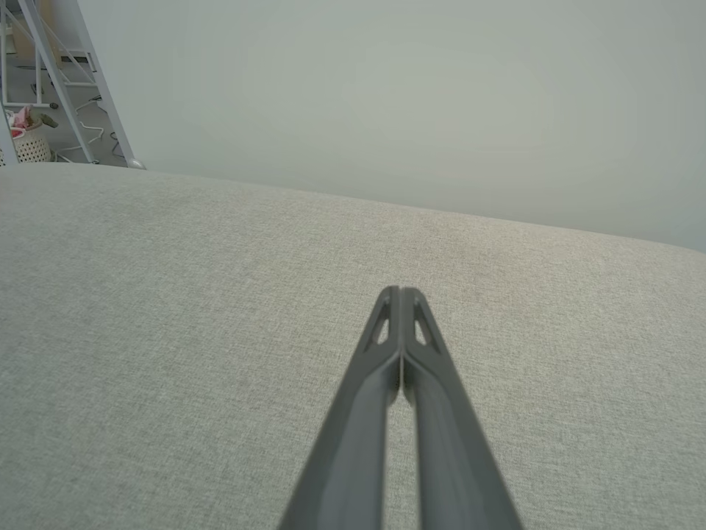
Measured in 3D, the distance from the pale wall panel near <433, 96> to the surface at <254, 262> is 15.6 inches.
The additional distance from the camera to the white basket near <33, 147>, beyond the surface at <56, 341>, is 40.2 inches.
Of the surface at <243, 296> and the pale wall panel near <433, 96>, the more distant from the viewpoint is the pale wall panel near <433, 96>.
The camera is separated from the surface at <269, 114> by 25.9 inches.
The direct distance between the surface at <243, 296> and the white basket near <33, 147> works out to 58.0 inches.
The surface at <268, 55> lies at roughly 23.4 inches from the camera.
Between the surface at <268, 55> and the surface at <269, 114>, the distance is 3.8 inches.
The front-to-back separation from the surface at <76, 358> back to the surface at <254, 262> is 3.0 inches.
